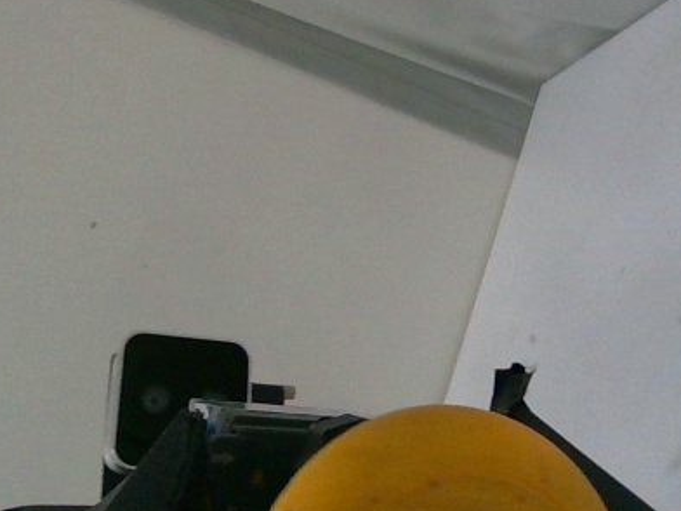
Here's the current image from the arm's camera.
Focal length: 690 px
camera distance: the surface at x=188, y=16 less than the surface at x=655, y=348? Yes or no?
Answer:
no
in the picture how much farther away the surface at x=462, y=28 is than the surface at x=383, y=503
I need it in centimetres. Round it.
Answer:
By about 67 cm.
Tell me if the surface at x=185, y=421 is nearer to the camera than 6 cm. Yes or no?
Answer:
no
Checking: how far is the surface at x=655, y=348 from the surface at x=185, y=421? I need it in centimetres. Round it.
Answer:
Around 46 cm, point to point.
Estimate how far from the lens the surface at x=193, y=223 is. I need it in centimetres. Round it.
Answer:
I'd estimate 72 cm.
